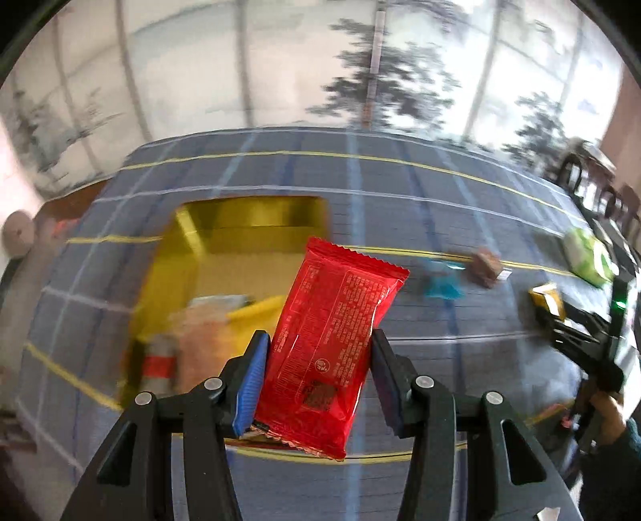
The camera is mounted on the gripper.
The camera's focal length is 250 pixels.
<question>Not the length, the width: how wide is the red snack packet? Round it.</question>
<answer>5 cm.</answer>
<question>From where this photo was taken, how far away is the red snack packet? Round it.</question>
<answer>12 cm.</answer>
